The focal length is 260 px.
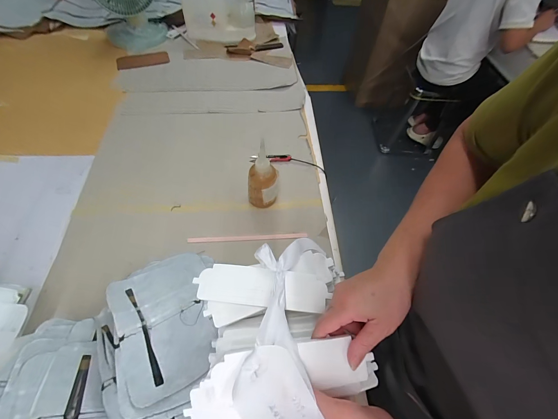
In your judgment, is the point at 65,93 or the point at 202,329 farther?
the point at 65,93

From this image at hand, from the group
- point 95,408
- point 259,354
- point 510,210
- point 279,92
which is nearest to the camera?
point 510,210

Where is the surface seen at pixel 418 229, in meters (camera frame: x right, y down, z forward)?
(0.164, 0.023, 0.306)

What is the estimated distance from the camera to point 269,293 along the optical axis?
14.19 inches

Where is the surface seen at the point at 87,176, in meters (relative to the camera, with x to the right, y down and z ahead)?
(-0.456, -0.079, 0.620)

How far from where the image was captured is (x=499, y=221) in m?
0.186

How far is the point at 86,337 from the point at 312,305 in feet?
1.114

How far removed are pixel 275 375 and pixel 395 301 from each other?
153 mm

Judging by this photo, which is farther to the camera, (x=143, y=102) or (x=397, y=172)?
(x=397, y=172)

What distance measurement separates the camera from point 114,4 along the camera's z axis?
0.844 metres

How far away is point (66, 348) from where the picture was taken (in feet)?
1.195

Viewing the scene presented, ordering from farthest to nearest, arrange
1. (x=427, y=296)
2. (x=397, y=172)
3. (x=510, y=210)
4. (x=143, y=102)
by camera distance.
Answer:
(x=397, y=172)
(x=143, y=102)
(x=427, y=296)
(x=510, y=210)

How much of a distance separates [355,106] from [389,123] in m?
0.361

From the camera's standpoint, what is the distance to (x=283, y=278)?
36.4 cm

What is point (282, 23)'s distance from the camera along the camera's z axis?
1.141 metres

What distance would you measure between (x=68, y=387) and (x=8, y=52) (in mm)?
1076

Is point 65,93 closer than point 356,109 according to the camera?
Yes

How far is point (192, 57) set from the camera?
905 millimetres

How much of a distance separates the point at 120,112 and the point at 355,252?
5.010 ft

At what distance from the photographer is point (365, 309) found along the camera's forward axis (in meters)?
0.287

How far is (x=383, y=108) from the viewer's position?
2023 mm

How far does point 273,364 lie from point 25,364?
0.323 m

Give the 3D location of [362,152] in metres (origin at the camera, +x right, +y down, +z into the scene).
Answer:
(0.608, -0.418, 1.895)
